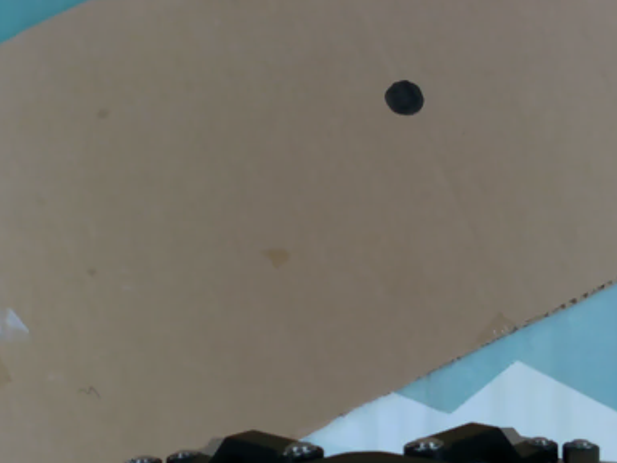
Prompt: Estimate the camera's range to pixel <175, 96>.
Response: approximately 44.6 cm

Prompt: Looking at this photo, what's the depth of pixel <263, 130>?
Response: approximately 44.2 cm

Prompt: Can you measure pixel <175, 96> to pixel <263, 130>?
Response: approximately 5.6 cm

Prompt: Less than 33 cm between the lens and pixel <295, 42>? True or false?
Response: false

